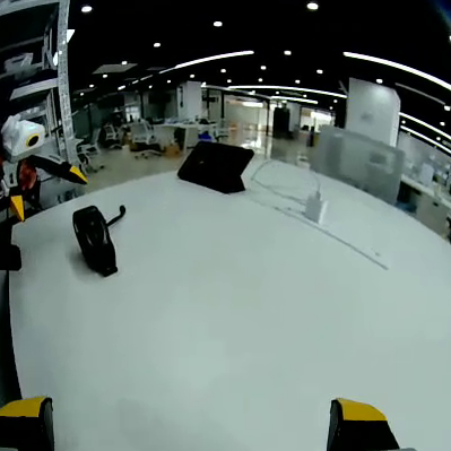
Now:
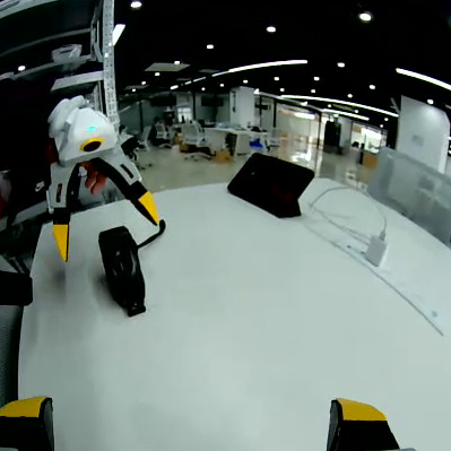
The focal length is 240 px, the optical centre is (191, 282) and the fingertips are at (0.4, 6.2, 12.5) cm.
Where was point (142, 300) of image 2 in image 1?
[114, 264]
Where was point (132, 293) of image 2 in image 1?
[105, 260]
